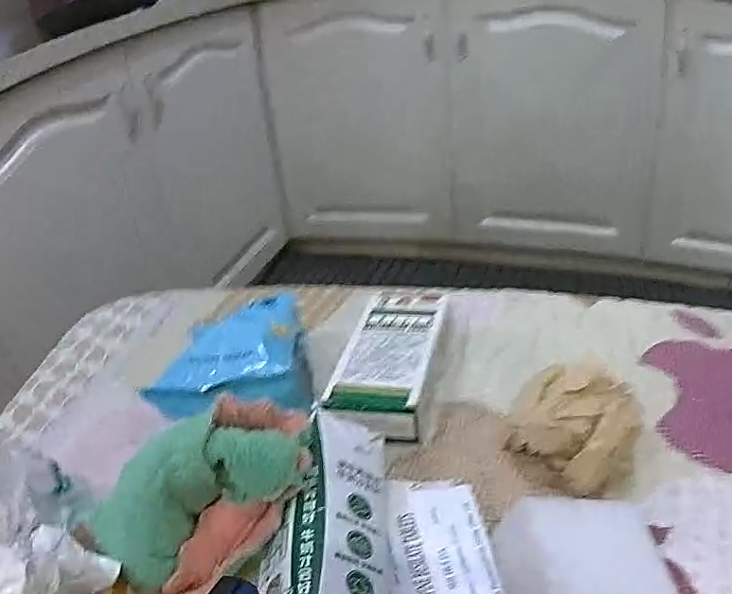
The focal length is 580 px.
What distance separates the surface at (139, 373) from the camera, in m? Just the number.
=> 0.392
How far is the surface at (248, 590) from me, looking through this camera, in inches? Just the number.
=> 4.0
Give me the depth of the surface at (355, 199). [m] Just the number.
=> 1.489
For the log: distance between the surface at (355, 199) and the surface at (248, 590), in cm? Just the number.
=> 142.0
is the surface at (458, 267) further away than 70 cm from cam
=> yes
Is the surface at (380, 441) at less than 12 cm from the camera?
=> no
